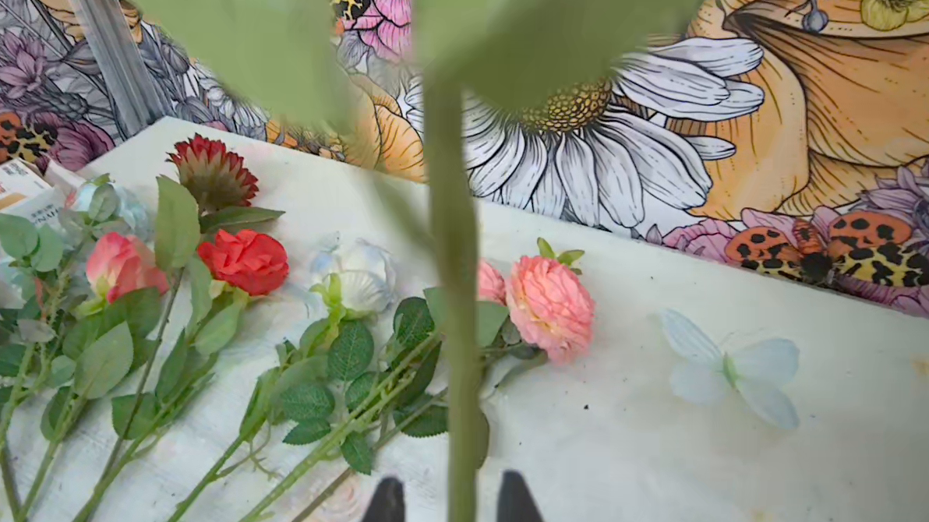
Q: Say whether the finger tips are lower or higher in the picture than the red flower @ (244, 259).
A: Lower.
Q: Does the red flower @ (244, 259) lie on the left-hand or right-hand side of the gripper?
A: Left.
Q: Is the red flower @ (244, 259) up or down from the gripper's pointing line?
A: Down.
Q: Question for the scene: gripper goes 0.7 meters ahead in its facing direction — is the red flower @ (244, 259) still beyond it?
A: No.
